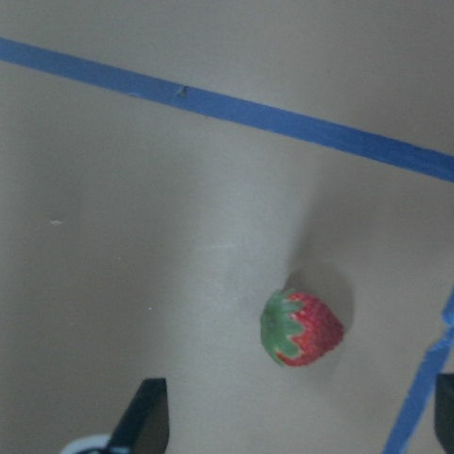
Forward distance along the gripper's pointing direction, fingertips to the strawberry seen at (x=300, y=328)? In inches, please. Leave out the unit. 0.5
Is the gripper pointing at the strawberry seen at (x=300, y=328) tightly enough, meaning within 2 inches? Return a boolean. True
